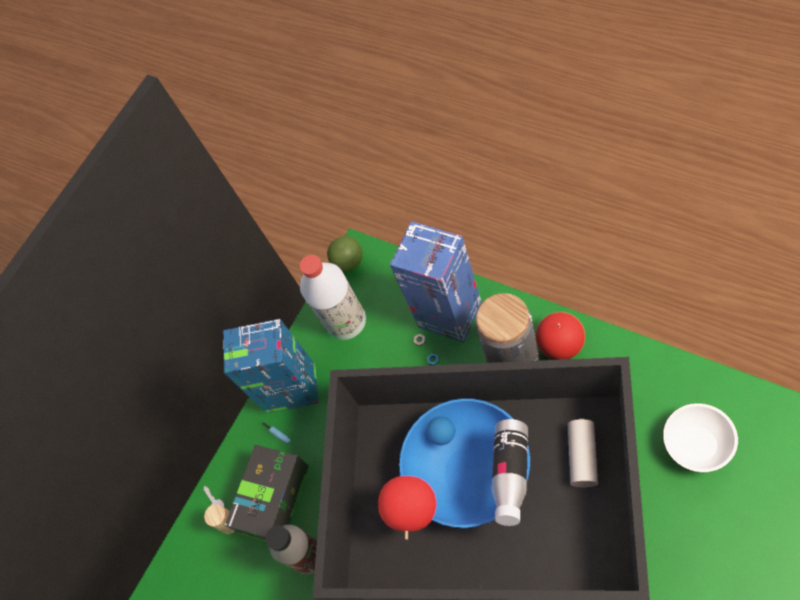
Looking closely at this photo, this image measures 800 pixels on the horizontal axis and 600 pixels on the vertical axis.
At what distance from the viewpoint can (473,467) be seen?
47.84 inches

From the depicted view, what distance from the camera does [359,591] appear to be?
3.481ft

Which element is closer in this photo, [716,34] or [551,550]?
[551,550]

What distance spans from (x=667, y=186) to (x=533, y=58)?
56.1 centimetres

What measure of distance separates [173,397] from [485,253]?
0.904 meters

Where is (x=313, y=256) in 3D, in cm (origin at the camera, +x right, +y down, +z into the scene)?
(-12.0, -6.0, 121.2)

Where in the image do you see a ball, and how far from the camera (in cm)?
[440,430], 118.8 cm

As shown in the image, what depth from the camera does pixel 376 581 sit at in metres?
1.178

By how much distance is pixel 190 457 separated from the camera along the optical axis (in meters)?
1.774

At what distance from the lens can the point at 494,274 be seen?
2173 mm

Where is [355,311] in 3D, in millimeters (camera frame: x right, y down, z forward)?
(-67, 17, 1311)

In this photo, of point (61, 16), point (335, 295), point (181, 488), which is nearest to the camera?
point (335, 295)

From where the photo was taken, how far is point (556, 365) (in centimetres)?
113.6

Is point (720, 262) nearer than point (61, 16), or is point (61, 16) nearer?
point (720, 262)

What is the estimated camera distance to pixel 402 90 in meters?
2.497

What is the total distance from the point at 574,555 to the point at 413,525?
22.3 cm

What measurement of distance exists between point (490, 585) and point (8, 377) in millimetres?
744

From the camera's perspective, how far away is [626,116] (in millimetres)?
2298

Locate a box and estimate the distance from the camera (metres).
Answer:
[267,492], 1.212 metres
